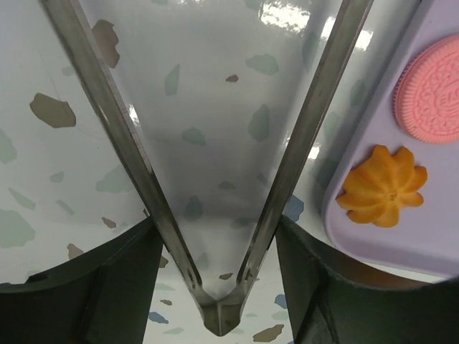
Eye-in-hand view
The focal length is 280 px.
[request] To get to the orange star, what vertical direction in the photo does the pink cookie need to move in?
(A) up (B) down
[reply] B
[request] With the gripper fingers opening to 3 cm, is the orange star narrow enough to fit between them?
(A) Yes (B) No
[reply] B
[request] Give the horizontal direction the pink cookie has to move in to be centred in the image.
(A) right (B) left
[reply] B
